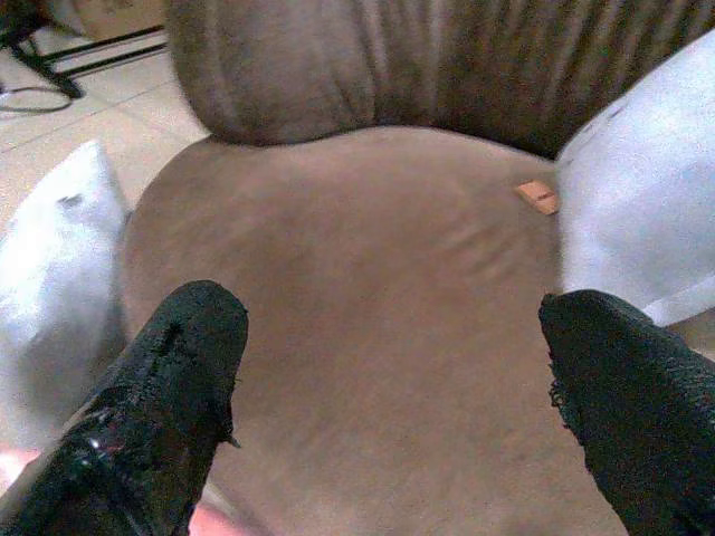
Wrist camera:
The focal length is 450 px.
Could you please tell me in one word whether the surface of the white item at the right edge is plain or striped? Plain
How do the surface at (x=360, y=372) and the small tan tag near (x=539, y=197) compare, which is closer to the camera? Pretty sure it's the surface at (x=360, y=372).
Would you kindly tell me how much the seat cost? I'm sorry, but the price of the seat can't be told from this photo.
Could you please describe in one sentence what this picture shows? Two dark gripper fingers reach over a brown cushioned seat with a small orange-tan piece on it, with white cushion-like items on either side and a pale tiled floor behind.
